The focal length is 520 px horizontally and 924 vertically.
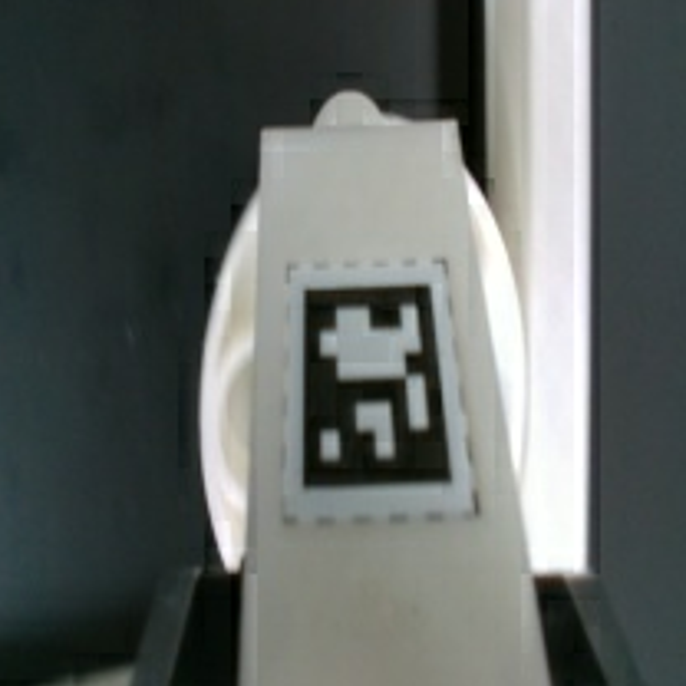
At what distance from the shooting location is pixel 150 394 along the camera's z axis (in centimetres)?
17.2

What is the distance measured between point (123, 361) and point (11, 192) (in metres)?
0.044

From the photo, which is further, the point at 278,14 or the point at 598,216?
the point at 598,216

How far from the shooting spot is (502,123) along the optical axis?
0.586 ft

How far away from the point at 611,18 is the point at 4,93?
0.691ft

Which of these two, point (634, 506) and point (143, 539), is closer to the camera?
point (143, 539)

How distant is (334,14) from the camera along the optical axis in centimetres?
17.8

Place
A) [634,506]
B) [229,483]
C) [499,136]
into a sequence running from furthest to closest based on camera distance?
[634,506] → [499,136] → [229,483]

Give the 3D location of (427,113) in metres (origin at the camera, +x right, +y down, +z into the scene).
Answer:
(0.030, -0.046, 0.185)

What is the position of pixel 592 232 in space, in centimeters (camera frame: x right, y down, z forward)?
(9.5, -2.4, 19.9)

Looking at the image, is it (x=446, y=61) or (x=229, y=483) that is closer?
(x=229, y=483)

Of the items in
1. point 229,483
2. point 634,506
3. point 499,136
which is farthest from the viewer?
point 634,506

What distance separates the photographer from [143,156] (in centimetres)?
16.8

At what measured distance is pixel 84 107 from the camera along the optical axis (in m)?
0.165

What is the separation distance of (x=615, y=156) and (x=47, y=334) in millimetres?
204

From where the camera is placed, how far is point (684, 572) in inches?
8.44

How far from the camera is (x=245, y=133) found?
0.571ft

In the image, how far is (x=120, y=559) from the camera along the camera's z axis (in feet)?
0.569

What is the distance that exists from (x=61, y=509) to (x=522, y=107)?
0.543 feet

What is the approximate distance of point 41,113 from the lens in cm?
16.2

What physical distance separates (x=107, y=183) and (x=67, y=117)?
0.016m

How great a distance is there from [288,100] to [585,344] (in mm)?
107

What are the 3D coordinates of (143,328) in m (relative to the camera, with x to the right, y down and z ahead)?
(-0.065, -0.003, 0.171)
